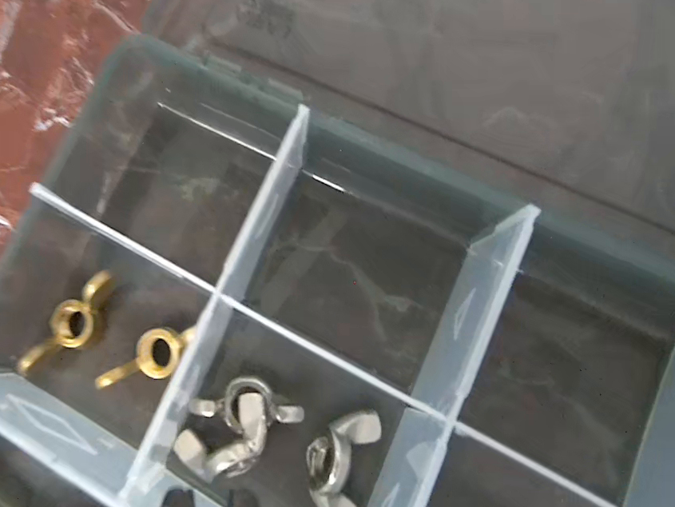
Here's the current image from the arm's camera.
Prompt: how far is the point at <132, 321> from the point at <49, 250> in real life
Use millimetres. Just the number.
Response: 44

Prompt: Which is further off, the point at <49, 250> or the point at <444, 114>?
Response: point at <444, 114>

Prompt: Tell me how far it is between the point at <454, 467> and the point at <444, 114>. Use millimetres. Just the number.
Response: 127

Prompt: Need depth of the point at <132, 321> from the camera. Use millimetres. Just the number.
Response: 212

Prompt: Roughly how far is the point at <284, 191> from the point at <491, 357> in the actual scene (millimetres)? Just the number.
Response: 96

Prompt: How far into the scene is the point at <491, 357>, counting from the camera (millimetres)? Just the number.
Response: 225

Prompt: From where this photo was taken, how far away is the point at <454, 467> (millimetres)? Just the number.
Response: 217

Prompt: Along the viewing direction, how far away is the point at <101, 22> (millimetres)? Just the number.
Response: 233

